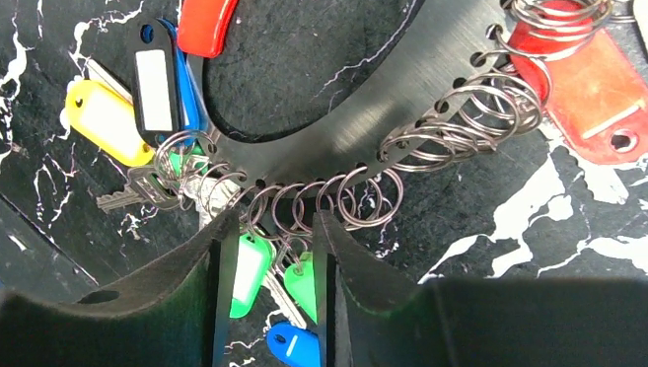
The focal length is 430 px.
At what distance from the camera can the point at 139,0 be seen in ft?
0.50

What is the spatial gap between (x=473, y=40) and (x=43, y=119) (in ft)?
0.61

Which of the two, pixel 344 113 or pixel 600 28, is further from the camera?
pixel 344 113

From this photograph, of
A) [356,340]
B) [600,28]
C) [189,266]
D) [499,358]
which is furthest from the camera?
[600,28]

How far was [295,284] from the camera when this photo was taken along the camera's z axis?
175mm

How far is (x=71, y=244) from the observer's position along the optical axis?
0.22m

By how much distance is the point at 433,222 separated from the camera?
0.497 feet

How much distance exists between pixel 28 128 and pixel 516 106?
21.1 cm

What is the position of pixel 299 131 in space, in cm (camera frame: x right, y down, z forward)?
(-0.9, -1.9, 15.2)

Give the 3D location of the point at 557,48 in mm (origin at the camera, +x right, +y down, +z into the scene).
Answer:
(61, -36, 115)

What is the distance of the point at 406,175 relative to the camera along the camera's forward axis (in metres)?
0.15

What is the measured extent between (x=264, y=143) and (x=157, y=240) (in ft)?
0.26

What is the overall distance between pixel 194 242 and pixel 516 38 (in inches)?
3.99

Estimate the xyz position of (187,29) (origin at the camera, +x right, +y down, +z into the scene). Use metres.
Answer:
(-0.047, -0.054, 0.144)

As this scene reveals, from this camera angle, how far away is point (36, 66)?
0.18 metres

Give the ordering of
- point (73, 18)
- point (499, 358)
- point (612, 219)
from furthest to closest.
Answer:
point (73, 18)
point (612, 219)
point (499, 358)

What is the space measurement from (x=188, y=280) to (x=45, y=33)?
15.0 centimetres

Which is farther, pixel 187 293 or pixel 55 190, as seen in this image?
pixel 55 190

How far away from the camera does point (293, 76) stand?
0.15 meters

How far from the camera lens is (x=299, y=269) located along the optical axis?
171 millimetres

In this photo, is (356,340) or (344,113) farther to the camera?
(344,113)

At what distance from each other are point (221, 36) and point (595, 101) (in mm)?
114

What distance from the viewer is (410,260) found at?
0.16m
